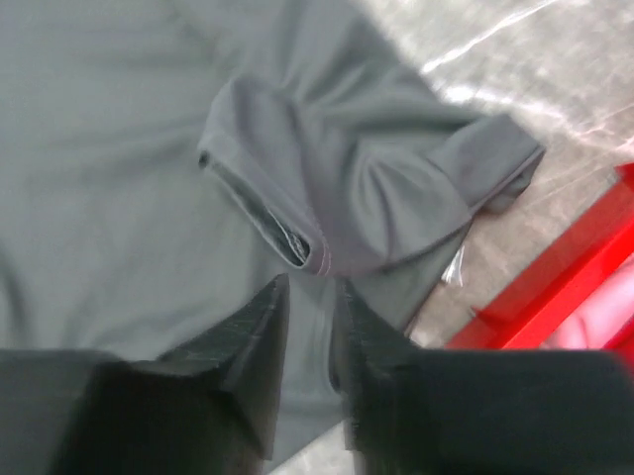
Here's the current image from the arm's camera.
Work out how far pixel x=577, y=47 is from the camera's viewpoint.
280 millimeters

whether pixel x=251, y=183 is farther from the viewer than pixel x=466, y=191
no

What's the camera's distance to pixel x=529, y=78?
277 millimeters

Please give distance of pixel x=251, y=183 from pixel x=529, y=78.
213 millimeters

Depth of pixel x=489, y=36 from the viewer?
273 millimeters

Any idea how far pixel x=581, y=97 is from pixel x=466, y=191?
113 millimeters

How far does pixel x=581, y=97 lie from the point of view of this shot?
281 millimeters

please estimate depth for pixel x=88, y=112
246 millimeters

